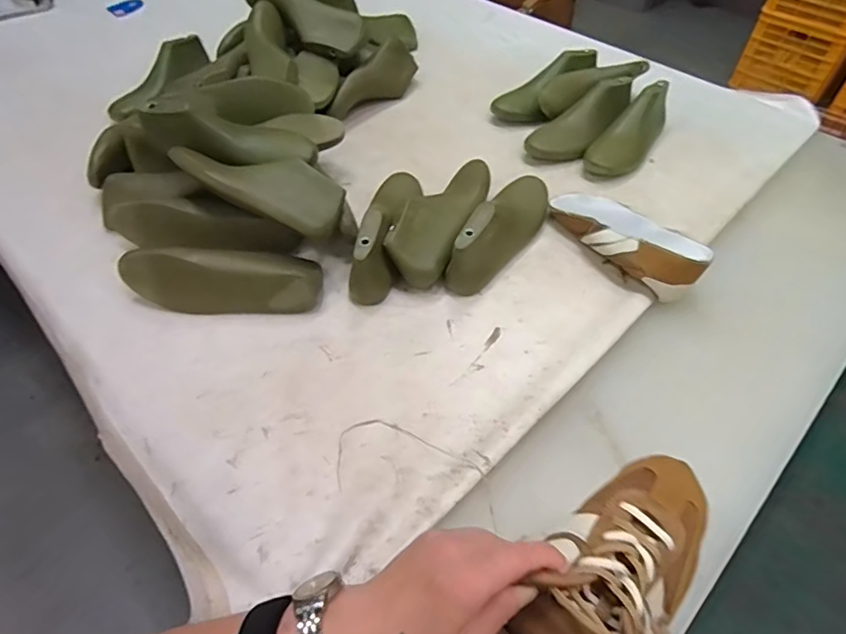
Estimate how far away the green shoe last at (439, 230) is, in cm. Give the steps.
Edges: (481, 159), (408, 285)
True size ≈ 22.9 cm
Apparent size = sqrt((481 - 408)^2 + (285 - 159)^2) = 146 px
Focal length ≈ 530 px
Depth = focal length * true size / apparent size = 530 * 22.9 / 146 = 83.1 cm
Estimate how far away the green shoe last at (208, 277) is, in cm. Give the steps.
Edges: (120, 277), (322, 289)
True size ≈ 28.4 cm
Apparent size = sqrt((322 - 120)^2 + (289 - 277)^2) = 202 px
Depth = focal length * true size / apparent size = 530 * 28.4 / 202 = 74.5 cm
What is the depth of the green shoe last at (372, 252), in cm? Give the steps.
Edges: (403, 172), (361, 305)
True size ≈ 21.5 cm
Apparent size = sqrt((403 - 361)^2 + (305 - 172)^2) = 139 px
Depth = focal length * true size / apparent size = 530 * 21.5 / 139 = 82.0 cm
